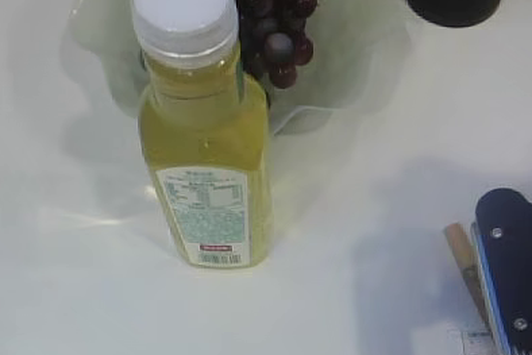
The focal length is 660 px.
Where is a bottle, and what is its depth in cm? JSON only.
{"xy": [204, 119], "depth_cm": 29.5}
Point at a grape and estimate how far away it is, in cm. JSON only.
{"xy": [280, 45], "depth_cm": 42.2}
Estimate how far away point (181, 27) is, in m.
0.25
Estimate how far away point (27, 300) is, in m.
0.41
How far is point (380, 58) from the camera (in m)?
0.51
